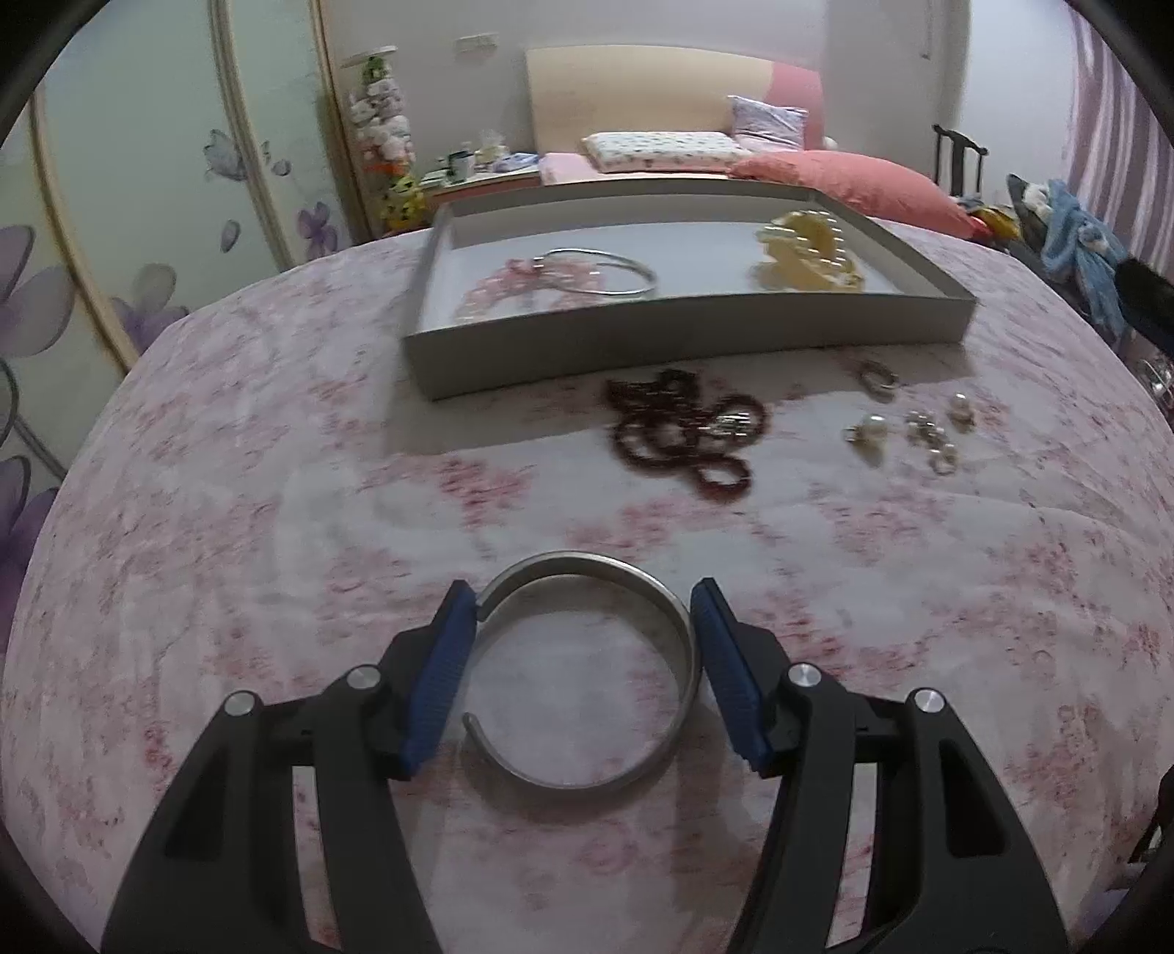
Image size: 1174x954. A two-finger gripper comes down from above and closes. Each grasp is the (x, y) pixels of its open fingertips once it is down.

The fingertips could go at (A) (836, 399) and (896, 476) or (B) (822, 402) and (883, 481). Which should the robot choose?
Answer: A

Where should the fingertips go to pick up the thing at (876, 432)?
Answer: [[854, 409], [884, 465]]

